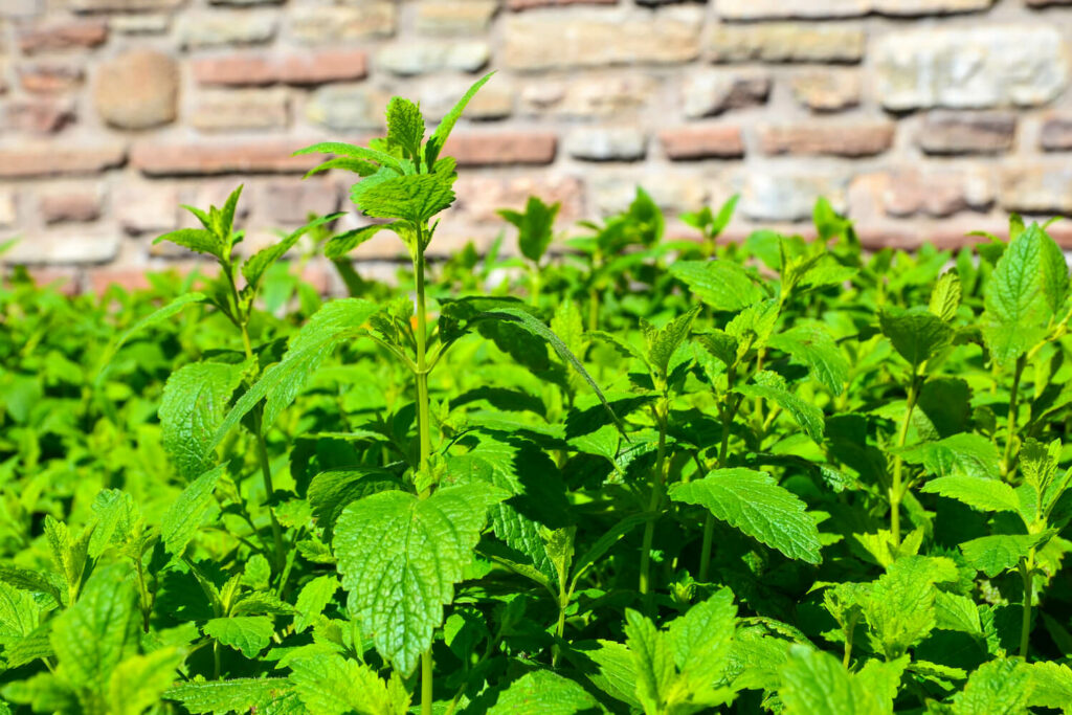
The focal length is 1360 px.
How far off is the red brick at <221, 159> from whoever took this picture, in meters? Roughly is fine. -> Maybe 1.83 meters.
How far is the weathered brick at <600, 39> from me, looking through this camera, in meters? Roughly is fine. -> It's roughly 1.73 meters from the lens.
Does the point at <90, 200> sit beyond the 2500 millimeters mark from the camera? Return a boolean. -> False
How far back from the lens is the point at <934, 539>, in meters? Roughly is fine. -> Approximately 0.92 meters.
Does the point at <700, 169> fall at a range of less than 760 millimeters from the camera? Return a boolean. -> False
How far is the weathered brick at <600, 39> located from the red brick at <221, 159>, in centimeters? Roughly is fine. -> Best guess: 53 centimeters.
